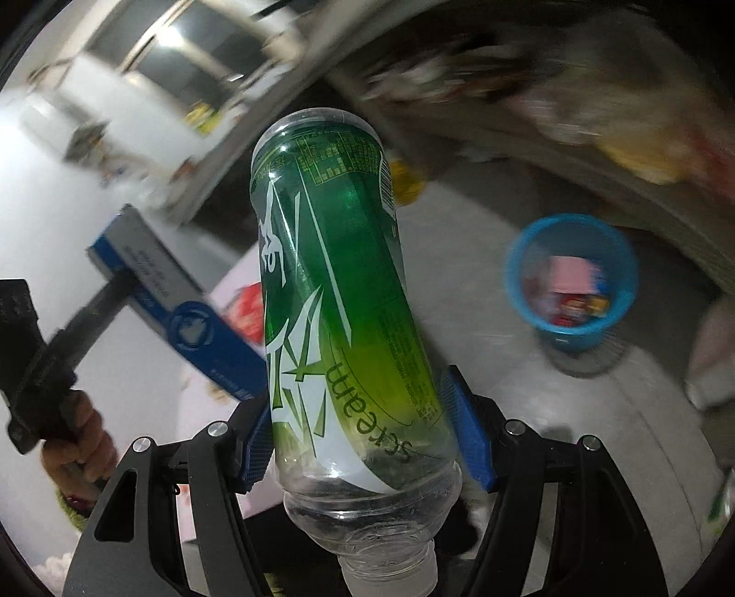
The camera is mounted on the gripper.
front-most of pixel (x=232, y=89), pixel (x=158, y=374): Pixel (x=158, y=374).
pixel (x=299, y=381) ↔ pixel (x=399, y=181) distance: 1.182 metres.
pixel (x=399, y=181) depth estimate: 1.120 metres.
